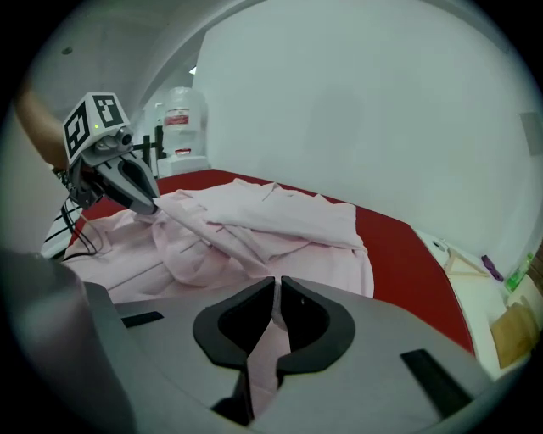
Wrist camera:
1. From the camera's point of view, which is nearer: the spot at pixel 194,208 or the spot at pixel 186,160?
spot at pixel 194,208
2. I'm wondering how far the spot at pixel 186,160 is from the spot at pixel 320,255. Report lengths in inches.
34.3
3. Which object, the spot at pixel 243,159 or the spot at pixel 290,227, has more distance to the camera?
spot at pixel 243,159
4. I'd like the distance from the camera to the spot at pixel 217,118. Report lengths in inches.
26.1
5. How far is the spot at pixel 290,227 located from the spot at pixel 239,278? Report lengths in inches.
5.2
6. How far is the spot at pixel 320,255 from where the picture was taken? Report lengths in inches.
8.0
